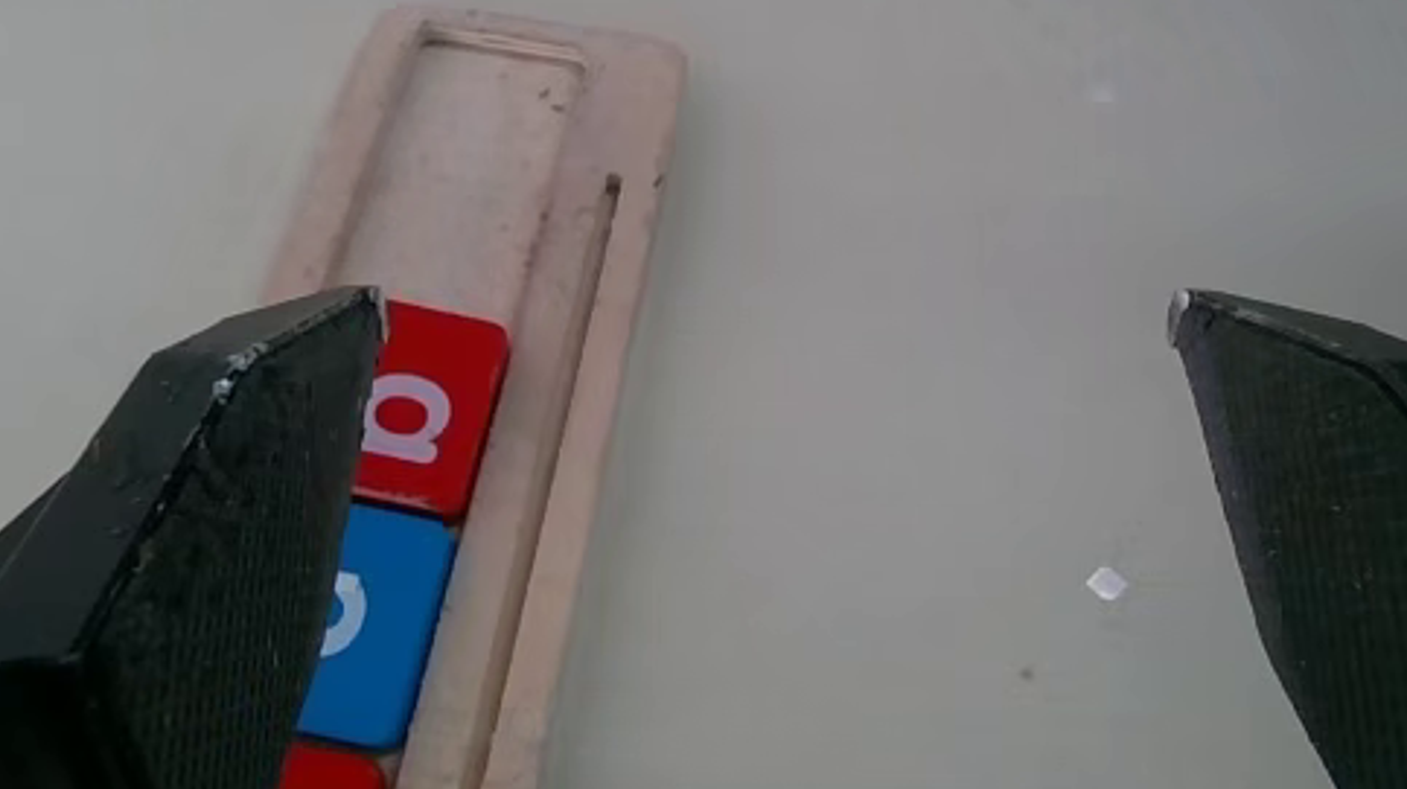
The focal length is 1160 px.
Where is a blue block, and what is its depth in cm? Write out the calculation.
Position in the image: (394, 554)
Opposite edges: (352, 742), (406, 516)
Span in pixels = √((406 - 352)² + (742 - 516)²) = 232 px
Real span ≈ 3.1 cm
Depth = focal length × real span / span in pixels = 1160 × 3.1 / 232 = 15.5 cm
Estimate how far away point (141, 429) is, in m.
0.070
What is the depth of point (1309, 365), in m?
0.082
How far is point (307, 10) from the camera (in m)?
0.220
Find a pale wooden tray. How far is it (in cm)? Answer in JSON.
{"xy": [490, 161], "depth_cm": 20.1}
